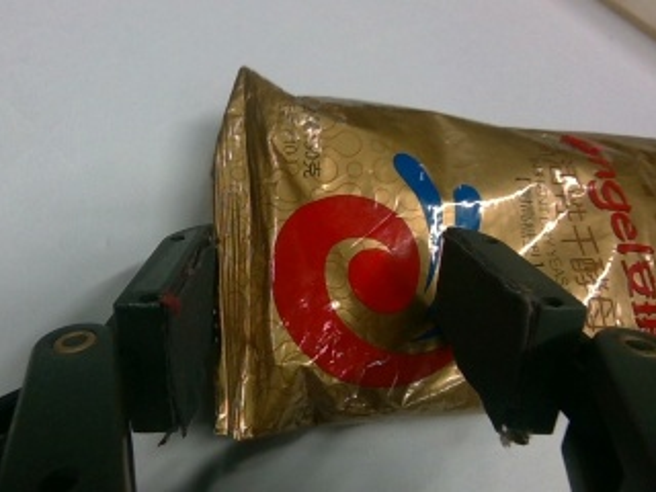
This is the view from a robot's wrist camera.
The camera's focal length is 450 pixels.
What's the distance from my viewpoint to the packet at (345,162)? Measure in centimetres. Approximately 10.8 centimetres.
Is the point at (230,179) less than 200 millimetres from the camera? yes
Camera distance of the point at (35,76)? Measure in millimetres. Estimated at 127 millimetres.
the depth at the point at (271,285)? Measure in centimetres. Depth: 9.3 centimetres.
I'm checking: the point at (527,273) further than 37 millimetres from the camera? yes
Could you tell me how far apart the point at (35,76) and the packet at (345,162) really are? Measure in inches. Around 3.9 inches, point to point.
